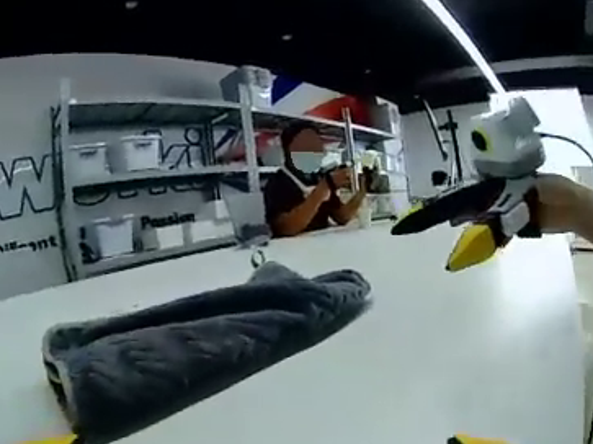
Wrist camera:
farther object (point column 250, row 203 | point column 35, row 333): point column 250, row 203
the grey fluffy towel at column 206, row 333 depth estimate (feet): 0.9
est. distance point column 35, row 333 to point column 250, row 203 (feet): 5.5
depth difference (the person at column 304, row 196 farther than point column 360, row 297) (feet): 4.4
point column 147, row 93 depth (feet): 10.5
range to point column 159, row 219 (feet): 10.5
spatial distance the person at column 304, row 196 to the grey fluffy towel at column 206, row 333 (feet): 5.0
